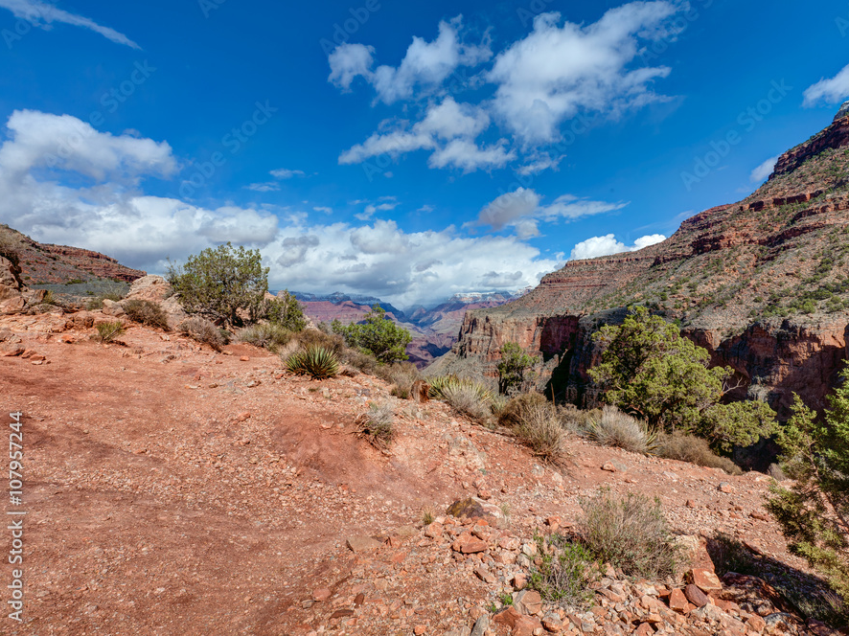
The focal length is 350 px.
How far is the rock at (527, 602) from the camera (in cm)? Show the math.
Opposite edges: (513, 602), (542, 602)
Physical size ≈ 27.0 cm
Size in pixels = 542 - 513 = 29 px
Distance = focal length · physical size / size in pixels = 350 · 27.0 / 29 = 325.9 cm
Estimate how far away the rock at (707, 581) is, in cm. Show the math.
Opposite edges: (689, 570), (721, 590)
Physical size ≈ 39.9 cm
Size in pixels = √((721 - 689)² + (590 - 570)²) = 38 px
Distance = focal length · physical size / size in pixels = 350 · 39.9 / 38 = 367.5 cm
